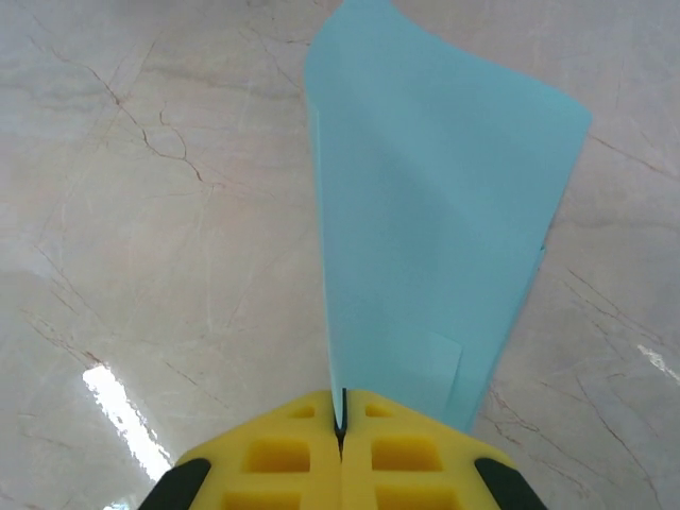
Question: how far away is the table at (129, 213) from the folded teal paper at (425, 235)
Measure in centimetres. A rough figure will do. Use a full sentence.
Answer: The distance separating the folded teal paper at (425, 235) and the table at (129, 213) is roughly 10 centimetres.

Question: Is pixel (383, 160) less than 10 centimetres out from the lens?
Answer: No.

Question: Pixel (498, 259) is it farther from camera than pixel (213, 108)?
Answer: No.

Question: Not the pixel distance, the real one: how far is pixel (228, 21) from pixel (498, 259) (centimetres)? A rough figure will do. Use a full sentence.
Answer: The segment joining pixel (228, 21) and pixel (498, 259) has a length of 14 centimetres.

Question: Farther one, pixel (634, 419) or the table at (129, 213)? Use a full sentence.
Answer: Between the table at (129, 213) and pixel (634, 419), the one that lies farther from the camera is the table at (129, 213).

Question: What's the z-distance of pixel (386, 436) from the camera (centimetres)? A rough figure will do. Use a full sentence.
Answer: The z-distance from the camera to pixel (386, 436) is 7 centimetres.

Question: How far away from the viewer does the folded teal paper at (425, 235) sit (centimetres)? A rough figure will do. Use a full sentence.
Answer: The range from the camera to the folded teal paper at (425, 235) is 13 centimetres.

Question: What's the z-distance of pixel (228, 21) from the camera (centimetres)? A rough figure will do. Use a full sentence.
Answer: Relative to the camera, pixel (228, 21) sits at a depth of 17 centimetres.

